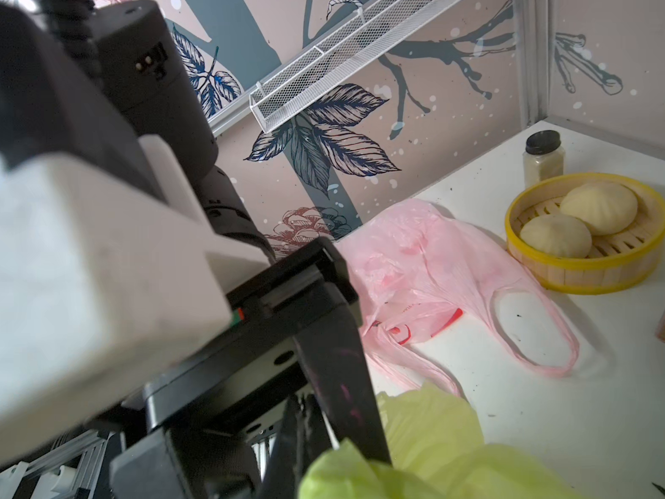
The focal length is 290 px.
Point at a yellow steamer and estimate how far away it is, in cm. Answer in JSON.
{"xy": [586, 275], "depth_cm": 36.6}
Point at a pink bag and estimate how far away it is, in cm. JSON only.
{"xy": [419, 267], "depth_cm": 53.3}
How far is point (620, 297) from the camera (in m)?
0.366
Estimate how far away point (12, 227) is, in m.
0.029
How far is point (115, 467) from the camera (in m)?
0.086
